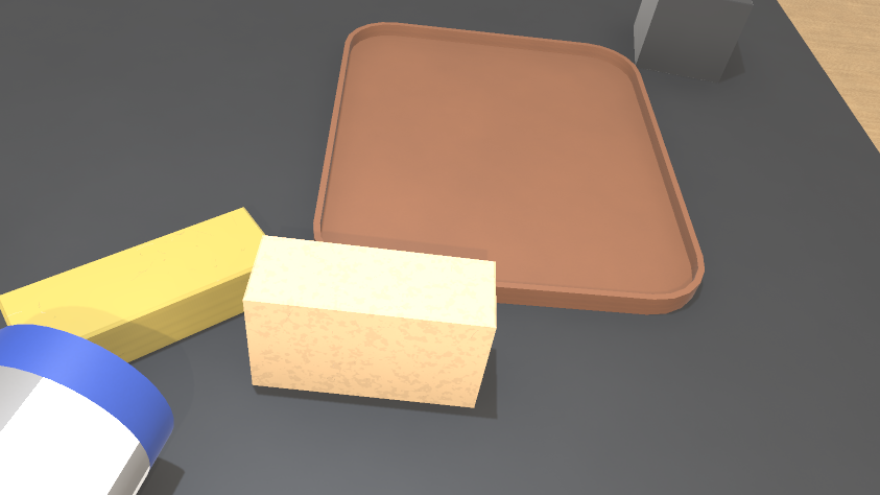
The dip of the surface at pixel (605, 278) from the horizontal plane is 0 degrees.
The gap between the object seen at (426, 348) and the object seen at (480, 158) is 2.2 cm.
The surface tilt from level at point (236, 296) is 90 degrees.
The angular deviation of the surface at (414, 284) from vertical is 90 degrees.
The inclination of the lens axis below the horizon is 45 degrees.
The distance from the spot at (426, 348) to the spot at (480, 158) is 15.3 cm.
